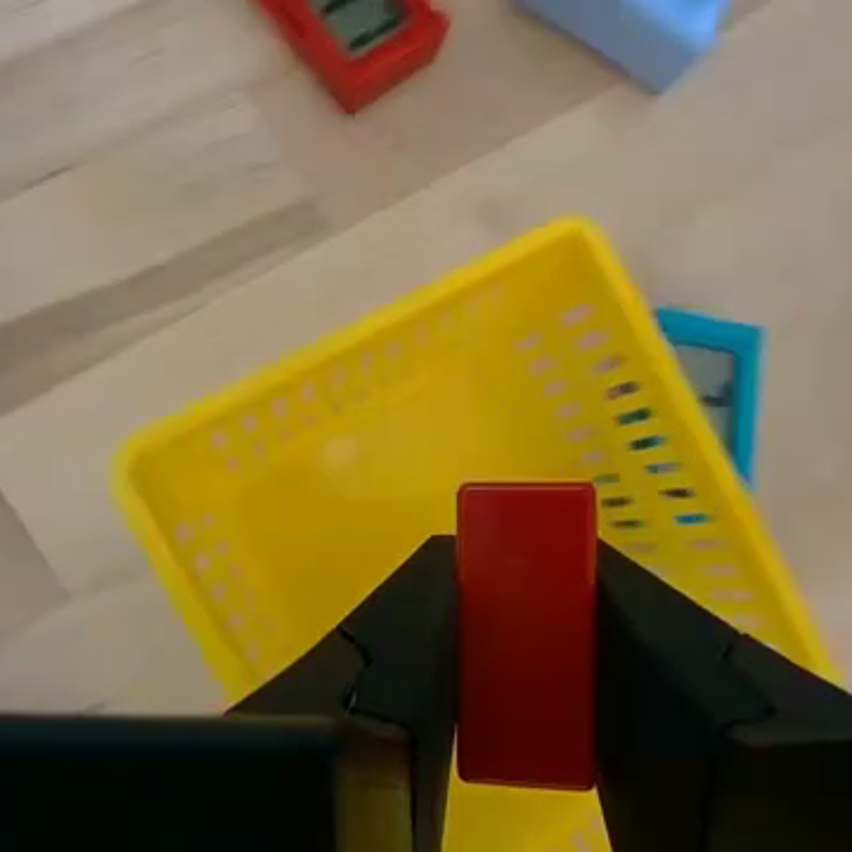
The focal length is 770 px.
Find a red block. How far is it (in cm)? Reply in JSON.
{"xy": [524, 621], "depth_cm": 8.6}
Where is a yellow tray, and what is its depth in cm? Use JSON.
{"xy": [384, 450], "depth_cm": 21.4}
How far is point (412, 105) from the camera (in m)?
0.224
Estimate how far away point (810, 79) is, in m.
0.258
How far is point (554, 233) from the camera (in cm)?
16.5
